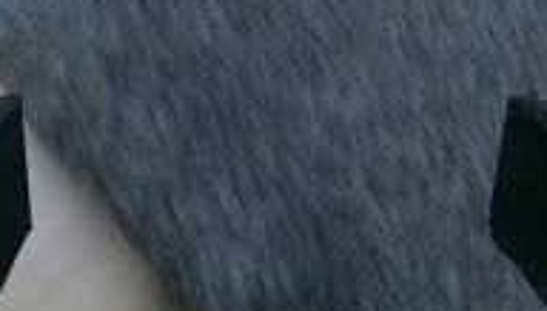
<question>What's the depth to the point at x=289, y=152? No need to be exact. Write numbers in words.</question>
<answer>one hundred fifty-six millimetres</answer>
<question>Report the depth value at the towel seen at x=346, y=44. No need to be exact. Write numbers in words.</question>
<answer>one hundred seventy millimetres</answer>
<question>Depth reading at the point at x=163, y=55? No need to be exact. Write numbers in words.</question>
<answer>one hundred sixty millimetres</answer>
<question>Estimate the distance from the camera to the point at x=78, y=75. No need to be exact. Write numbers in words.</question>
<answer>one hundred fifty-three millimetres</answer>
<question>What distance is the point at x=351, y=126 from the camera at? No need to be exact. Write numbers in words.</question>
<answer>one hundred sixty-three millimetres</answer>
